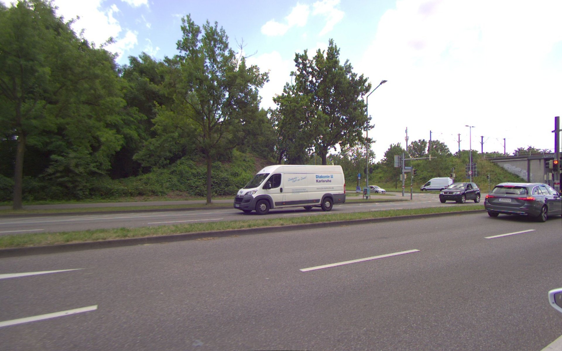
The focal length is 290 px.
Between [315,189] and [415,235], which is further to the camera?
[315,189]

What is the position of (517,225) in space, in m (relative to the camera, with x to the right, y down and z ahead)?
(7.67, 1.50, 9.42)

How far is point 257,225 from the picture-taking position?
25.6 feet

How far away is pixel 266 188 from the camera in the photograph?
1453 cm

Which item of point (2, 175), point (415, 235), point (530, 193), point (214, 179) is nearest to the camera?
point (415, 235)

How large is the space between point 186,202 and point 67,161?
10.1 m

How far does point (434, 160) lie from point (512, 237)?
220ft

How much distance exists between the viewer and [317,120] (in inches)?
804

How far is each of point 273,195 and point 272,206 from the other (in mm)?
667

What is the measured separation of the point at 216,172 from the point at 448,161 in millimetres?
50178

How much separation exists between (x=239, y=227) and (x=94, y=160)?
64.2 ft

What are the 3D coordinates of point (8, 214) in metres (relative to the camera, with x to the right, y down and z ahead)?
(-12.28, 1.59, 12.91)

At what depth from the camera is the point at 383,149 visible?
70687 millimetres

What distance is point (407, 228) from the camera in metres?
8.51

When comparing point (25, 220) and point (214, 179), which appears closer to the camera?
point (25, 220)

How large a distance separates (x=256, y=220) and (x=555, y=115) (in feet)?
82.5

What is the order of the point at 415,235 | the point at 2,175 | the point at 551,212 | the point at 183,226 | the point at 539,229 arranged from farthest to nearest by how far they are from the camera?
the point at 2,175, the point at 551,212, the point at 539,229, the point at 415,235, the point at 183,226

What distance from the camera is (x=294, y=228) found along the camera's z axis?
8134mm

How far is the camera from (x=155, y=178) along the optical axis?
25.0m

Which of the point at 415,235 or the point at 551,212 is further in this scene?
the point at 551,212

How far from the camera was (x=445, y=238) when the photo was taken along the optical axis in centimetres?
712

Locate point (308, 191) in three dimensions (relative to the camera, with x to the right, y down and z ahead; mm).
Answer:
(1331, 713, 15481)

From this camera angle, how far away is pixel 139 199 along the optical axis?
2055 cm
